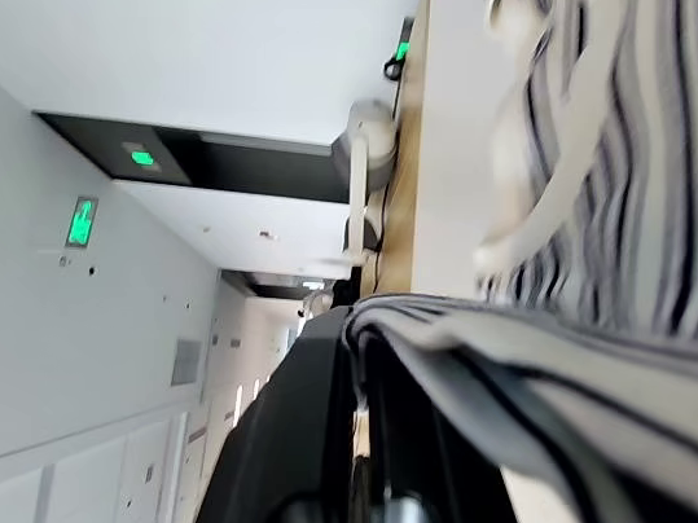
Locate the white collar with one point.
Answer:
[531,148]

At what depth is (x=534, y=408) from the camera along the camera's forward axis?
6.8 centimetres

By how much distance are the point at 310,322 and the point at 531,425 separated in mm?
47

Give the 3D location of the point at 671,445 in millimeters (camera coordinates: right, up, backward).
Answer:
(59, -34, -66)

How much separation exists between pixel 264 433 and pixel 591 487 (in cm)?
4.7

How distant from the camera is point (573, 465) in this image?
55 millimetres

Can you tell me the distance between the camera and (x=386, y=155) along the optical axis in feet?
2.087

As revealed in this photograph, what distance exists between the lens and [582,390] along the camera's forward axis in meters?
0.071

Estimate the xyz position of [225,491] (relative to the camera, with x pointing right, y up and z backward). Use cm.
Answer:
(-1.6, -3.1, -5.1)

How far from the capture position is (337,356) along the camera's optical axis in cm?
7.2

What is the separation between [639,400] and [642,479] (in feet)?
0.102

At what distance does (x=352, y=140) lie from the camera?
0.628 meters

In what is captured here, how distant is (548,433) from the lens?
2.49 inches

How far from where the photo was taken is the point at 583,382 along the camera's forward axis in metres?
0.071
